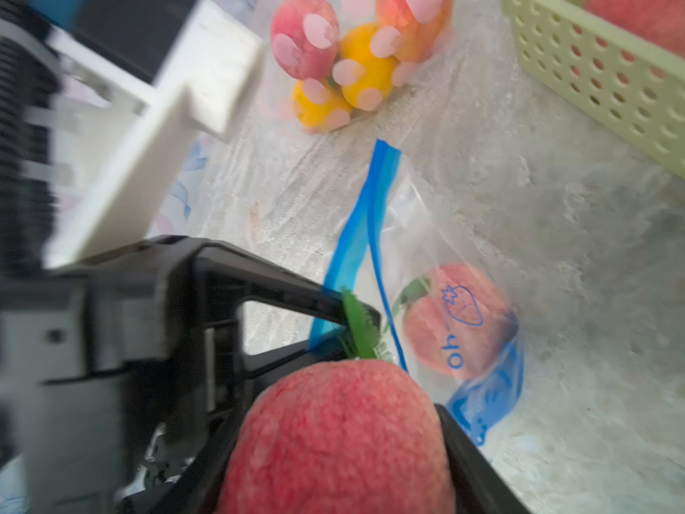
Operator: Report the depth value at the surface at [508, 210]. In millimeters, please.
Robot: 222
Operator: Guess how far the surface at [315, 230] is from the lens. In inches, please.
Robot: 13.3
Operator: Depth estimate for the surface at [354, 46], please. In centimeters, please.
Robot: 24.0
